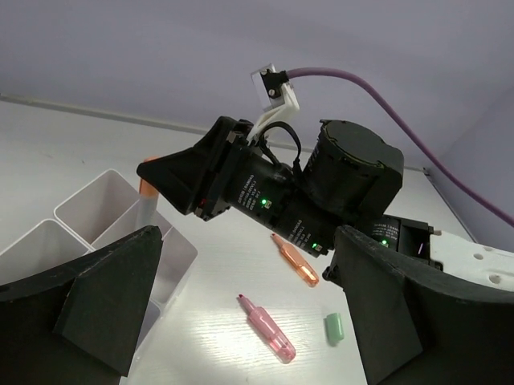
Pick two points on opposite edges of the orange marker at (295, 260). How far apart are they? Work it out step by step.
Real size ≈ 11.5 cm
Edge pixels: (273, 233), (316, 284)
Size in the image = √((316 - 273)² + (284 - 233)²) = 67 px
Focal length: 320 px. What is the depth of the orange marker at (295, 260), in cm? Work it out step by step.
Distance = focal length · real size / size in the image = 320 · 11.5 / 67 = 54.9 cm
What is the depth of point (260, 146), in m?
0.293
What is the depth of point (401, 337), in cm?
8.1
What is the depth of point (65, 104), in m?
0.661
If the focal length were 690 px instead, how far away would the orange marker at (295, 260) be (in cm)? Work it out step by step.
Distance = focal length · real size / size in the image = 690 · 11.5 / 67 = 118.4 cm
